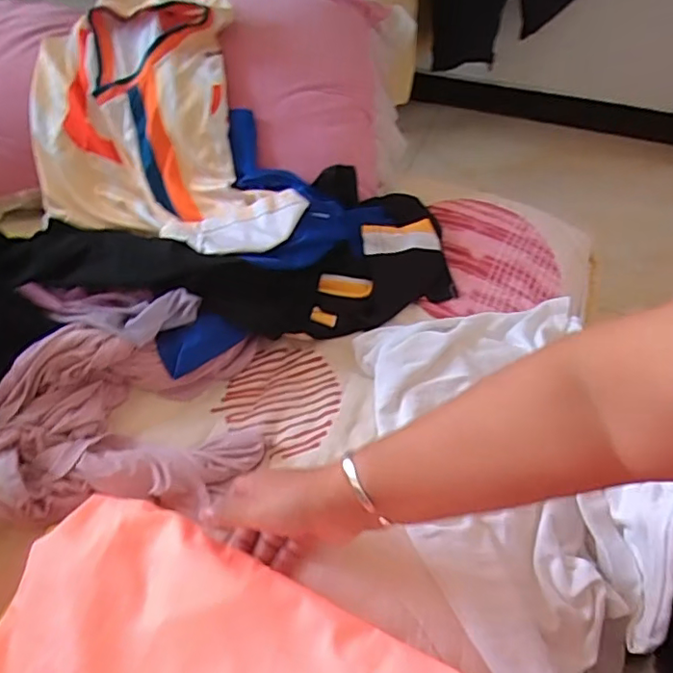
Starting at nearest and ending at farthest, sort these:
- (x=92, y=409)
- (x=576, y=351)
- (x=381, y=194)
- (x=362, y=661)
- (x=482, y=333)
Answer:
(x=576, y=351), (x=362, y=661), (x=92, y=409), (x=482, y=333), (x=381, y=194)

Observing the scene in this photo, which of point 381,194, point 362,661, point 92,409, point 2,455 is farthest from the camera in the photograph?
point 381,194

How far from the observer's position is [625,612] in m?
0.498

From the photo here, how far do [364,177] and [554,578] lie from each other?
1.719 feet

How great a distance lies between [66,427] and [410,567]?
0.346 m

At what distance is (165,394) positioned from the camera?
603mm

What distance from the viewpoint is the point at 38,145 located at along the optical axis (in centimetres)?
74.3

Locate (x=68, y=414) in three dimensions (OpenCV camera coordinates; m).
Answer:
(-0.261, 0.076, 0.545)

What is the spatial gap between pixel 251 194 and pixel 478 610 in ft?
1.625

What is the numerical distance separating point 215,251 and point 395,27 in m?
0.653

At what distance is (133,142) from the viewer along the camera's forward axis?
71.1 centimetres

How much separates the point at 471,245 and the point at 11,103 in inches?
24.89

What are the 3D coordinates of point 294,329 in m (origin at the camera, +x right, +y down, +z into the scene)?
(-0.047, -0.008, 0.625)

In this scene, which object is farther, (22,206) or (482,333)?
(22,206)

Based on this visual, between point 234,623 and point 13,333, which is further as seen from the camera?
point 13,333

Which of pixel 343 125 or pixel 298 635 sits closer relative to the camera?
pixel 298 635

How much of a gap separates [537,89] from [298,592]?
1903 millimetres

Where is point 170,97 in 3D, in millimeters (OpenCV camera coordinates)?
(-208, -300, 705)

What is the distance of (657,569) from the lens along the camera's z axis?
0.475 metres

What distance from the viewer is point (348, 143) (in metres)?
0.754

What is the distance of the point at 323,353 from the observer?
0.640 m

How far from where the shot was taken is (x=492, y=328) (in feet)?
2.086

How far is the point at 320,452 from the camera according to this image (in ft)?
1.824
